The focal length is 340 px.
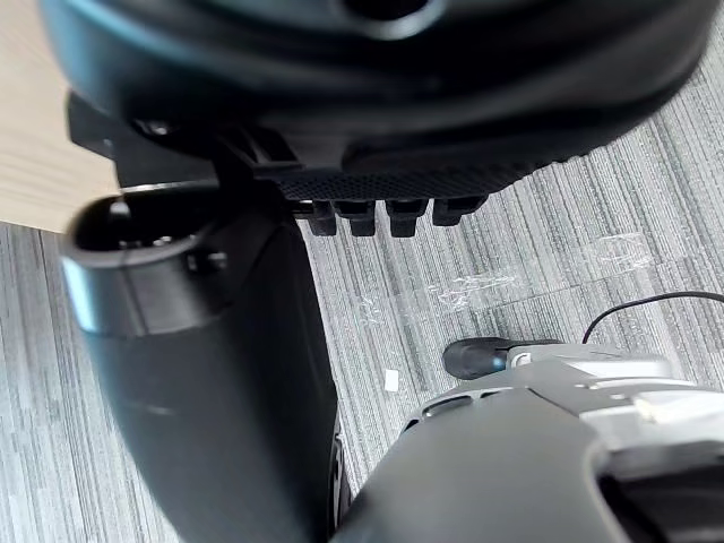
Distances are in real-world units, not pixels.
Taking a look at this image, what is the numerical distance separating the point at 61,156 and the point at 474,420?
476 millimetres

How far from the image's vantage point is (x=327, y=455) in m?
0.070

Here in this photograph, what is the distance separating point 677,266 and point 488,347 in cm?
32.1

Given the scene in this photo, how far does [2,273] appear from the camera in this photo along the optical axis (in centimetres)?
93.6

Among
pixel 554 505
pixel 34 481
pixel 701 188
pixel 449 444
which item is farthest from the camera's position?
pixel 34 481

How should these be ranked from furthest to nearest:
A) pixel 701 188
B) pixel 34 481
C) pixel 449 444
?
pixel 34 481 → pixel 701 188 → pixel 449 444

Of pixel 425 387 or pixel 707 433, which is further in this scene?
pixel 425 387

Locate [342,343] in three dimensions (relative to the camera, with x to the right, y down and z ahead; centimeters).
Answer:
(-5.2, 13.4, 67.1)

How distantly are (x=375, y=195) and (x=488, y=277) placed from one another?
22.41 inches

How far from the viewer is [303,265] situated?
0.069 metres

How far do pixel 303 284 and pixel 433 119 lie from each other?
38 millimetres

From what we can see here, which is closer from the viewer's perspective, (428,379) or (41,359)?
(428,379)

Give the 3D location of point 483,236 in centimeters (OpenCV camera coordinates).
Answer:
(20.6, -6.9, 61.5)

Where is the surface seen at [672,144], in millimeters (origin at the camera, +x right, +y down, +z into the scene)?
(492, -212, 548)

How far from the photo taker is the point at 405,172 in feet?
0.221

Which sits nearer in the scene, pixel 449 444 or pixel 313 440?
pixel 313 440

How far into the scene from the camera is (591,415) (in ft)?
0.263

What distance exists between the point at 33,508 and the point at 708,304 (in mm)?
1546

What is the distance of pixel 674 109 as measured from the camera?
554 mm

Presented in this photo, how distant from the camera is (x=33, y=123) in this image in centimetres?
34.4

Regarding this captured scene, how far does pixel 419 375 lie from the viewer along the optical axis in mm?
631

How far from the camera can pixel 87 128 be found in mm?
47

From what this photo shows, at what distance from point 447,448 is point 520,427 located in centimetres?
1.9
